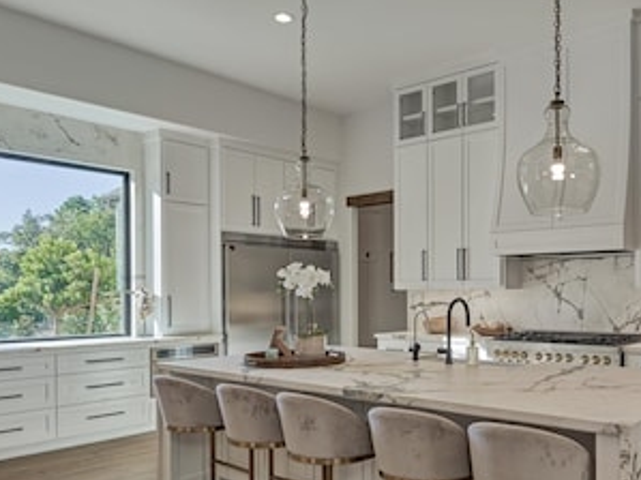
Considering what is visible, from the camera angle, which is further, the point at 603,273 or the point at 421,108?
the point at 421,108

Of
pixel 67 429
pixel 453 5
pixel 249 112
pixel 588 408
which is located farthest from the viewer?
pixel 249 112

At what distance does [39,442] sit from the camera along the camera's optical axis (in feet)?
16.8

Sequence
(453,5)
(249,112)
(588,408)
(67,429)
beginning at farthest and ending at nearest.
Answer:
(249,112) → (67,429) → (453,5) → (588,408)

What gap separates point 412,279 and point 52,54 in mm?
3380

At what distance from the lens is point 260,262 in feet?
21.4

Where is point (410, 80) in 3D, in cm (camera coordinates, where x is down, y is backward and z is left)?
(-148, -590, -88)

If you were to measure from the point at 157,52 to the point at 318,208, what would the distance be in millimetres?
2622

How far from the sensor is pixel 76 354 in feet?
17.5

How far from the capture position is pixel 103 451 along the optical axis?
514 centimetres

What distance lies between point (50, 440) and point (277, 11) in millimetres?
3704

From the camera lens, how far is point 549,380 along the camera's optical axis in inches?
104

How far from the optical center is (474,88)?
539 cm

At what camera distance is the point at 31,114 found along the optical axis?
5.67 meters

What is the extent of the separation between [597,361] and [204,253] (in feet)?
12.3

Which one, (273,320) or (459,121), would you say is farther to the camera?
(273,320)

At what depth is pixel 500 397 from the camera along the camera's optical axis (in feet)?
7.45

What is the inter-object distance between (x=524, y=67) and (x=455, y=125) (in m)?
0.86

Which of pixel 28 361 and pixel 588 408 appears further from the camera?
pixel 28 361

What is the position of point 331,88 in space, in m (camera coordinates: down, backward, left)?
(-1.47, -6.36, -0.15)

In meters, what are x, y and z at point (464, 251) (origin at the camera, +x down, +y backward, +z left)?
(0.11, -5.39, -1.29)

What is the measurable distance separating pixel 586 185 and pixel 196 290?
4244mm

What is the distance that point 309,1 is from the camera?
4.48 metres
